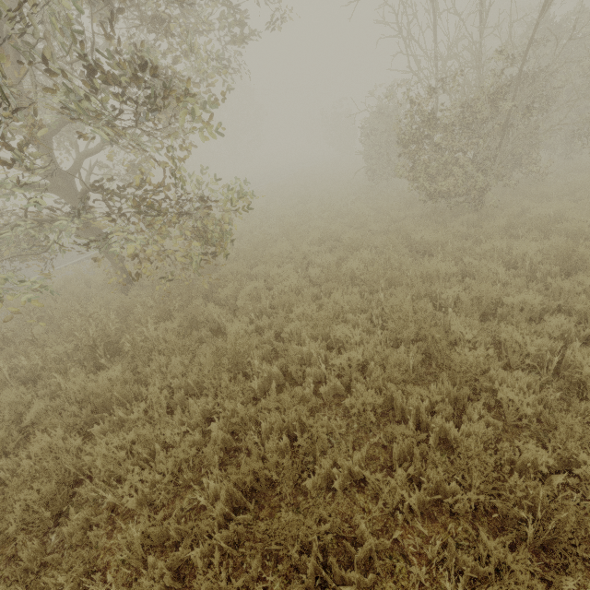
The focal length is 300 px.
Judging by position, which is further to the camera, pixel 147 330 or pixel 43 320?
pixel 43 320

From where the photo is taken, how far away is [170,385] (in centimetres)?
498

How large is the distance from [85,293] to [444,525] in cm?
1028

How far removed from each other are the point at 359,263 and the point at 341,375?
3381mm

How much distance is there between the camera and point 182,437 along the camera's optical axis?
13.6 feet

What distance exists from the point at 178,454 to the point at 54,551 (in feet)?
4.71

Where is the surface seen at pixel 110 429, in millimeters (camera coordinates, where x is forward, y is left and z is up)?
(4320, 2707, -1964)

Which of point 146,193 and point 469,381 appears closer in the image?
point 469,381

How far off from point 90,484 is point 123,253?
32.4 ft

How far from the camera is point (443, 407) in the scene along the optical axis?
3.58 metres

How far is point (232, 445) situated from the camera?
3861 mm

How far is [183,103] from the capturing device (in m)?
3.96

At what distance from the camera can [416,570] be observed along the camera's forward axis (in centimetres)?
249

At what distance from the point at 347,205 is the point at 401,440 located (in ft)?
40.9

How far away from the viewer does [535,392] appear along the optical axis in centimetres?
364

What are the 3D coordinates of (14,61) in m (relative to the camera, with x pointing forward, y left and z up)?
(5.54, 5.27, 4.39)

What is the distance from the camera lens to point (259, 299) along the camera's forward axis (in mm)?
7266

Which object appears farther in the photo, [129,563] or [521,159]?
[521,159]

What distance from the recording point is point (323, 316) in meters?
5.23

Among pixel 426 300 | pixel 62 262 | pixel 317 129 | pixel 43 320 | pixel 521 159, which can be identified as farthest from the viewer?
pixel 317 129

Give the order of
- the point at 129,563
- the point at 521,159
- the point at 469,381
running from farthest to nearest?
1. the point at 521,159
2. the point at 469,381
3. the point at 129,563

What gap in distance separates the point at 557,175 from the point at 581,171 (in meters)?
1.19

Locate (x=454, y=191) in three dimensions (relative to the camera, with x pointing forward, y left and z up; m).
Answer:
(8.61, -4.67, 3.03)
